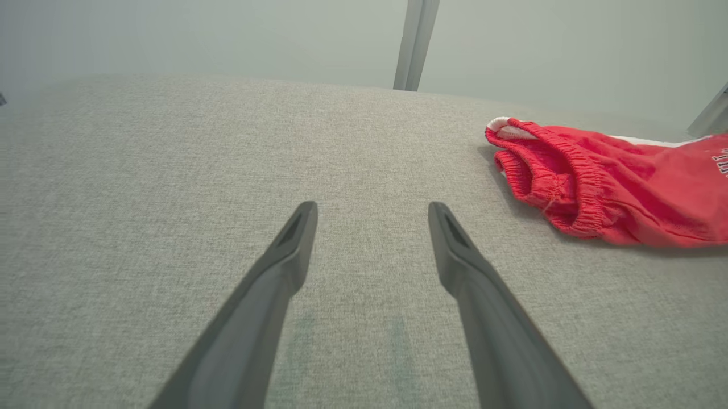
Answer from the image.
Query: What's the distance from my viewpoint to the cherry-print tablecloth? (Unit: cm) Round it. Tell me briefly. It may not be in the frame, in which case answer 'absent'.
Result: absent
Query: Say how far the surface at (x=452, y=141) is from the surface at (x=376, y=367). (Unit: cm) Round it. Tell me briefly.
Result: About 22 cm.
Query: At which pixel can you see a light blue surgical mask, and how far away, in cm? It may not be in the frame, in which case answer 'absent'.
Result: absent
